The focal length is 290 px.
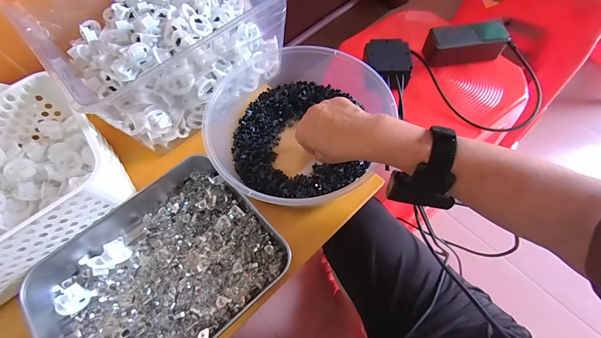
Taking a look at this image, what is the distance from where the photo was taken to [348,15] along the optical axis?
1.450 m

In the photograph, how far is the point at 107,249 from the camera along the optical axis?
1.160 feet

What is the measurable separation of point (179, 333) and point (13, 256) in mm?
186

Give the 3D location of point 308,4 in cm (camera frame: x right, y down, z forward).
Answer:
(3.8, -75.4, 131.5)

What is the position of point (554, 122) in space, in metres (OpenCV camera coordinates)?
(0.954, -0.174, 1.077)

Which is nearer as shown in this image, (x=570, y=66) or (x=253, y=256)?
(x=253, y=256)

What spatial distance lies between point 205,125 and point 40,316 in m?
0.273

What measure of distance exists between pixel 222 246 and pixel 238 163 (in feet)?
0.372

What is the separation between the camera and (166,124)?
0.393m

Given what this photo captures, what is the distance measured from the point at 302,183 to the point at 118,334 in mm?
273

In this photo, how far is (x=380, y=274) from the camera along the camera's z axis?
43.1 centimetres

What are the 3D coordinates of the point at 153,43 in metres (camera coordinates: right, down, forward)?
(-0.208, -0.178, 0.406)

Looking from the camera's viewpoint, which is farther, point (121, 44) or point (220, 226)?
point (121, 44)

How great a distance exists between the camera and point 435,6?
172.0cm

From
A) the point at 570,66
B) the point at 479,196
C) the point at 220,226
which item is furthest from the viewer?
the point at 570,66

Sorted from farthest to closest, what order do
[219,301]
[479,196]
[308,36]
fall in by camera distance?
[308,36] → [219,301] → [479,196]

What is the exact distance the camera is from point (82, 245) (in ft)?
1.185

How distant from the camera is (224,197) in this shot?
0.384 m

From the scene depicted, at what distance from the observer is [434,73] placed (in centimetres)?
55.0

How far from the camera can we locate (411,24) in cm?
62.8

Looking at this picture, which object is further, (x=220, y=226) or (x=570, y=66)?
(x=570, y=66)

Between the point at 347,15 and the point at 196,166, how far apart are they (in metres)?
1.356

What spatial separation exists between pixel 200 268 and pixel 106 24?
1.432ft
